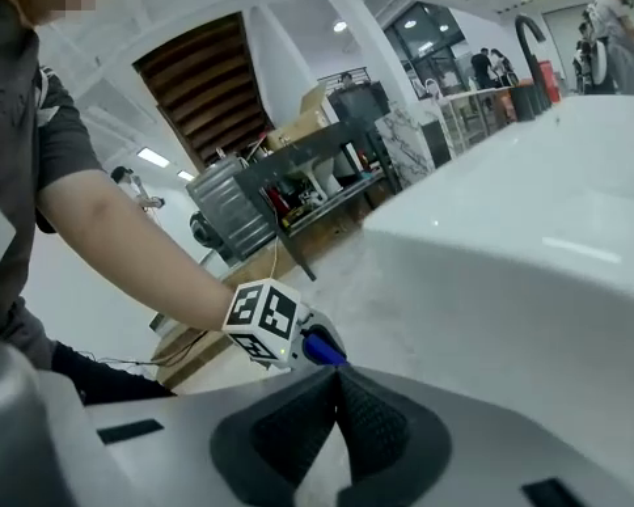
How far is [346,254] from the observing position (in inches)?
58.25

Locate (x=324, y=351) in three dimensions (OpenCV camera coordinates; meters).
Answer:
(0.010, 0.157, 0.294)

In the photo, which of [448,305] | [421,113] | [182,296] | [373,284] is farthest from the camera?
[421,113]

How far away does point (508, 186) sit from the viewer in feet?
0.43

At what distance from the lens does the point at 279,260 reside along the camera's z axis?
70.56 inches

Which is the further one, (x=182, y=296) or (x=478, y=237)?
(x=182, y=296)

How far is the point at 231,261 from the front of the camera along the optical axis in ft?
7.60

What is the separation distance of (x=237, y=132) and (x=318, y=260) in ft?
8.92

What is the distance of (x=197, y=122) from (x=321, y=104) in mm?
1988

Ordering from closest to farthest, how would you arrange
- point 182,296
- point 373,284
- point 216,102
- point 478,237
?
point 478,237
point 182,296
point 373,284
point 216,102

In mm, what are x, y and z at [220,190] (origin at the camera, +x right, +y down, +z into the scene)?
(-829, -544, 1611)

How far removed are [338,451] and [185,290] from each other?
0.64m

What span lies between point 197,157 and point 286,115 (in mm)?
1506

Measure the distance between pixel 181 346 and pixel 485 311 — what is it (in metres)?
1.99

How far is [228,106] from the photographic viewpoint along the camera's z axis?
2.43m

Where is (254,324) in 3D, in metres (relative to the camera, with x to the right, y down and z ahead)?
(-0.068, 0.075, 0.202)

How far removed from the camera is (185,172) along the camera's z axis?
191.32 inches

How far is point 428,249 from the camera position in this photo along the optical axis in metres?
0.15

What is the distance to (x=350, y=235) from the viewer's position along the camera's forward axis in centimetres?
177.6

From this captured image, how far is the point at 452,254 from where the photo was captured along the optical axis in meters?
0.13

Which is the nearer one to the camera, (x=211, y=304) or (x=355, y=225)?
(x=211, y=304)

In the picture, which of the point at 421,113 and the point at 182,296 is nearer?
the point at 182,296

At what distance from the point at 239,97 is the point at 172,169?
3.30 meters
